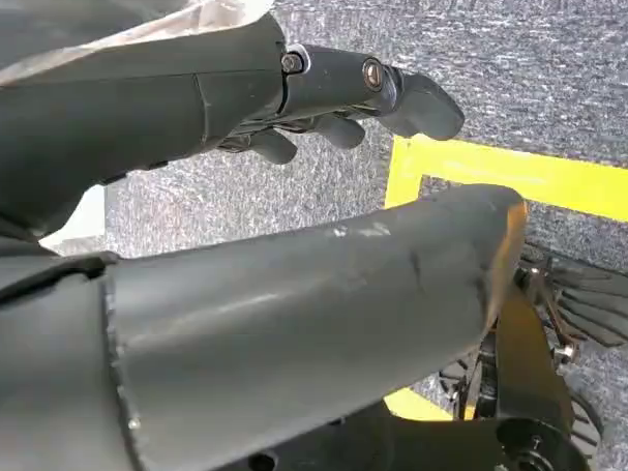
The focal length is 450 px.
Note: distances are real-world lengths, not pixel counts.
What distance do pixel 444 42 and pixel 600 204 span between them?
351mm

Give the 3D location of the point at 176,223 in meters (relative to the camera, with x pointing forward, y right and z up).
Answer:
(1.362, -0.410, 0.037)

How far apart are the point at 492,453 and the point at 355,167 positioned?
0.679 meters

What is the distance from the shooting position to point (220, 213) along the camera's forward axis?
1193 mm

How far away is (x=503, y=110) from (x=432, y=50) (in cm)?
16.5

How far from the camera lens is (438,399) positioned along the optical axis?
31.89 inches

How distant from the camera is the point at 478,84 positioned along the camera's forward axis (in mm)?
675

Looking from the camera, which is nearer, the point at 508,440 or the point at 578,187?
the point at 508,440

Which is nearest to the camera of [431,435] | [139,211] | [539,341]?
[431,435]

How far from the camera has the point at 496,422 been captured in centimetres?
27.1

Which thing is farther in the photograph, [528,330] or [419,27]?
[419,27]

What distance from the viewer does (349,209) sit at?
898 mm

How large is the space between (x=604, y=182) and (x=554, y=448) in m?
0.437

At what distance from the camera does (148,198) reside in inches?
57.40

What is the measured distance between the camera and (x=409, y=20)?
74.8 centimetres

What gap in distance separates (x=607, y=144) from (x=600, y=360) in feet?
1.003

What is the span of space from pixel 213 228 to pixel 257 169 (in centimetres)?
26.2

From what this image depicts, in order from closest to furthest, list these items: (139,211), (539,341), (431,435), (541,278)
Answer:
(431,435) → (539,341) → (541,278) → (139,211)

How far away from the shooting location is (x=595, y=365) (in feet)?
1.997

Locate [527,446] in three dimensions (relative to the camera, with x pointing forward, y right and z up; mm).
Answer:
(268, 135, -134)

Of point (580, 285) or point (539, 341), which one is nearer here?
point (539, 341)

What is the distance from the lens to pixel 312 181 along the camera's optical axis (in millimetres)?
950

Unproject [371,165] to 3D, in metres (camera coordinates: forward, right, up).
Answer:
(0.844, 0.112, 0.135)
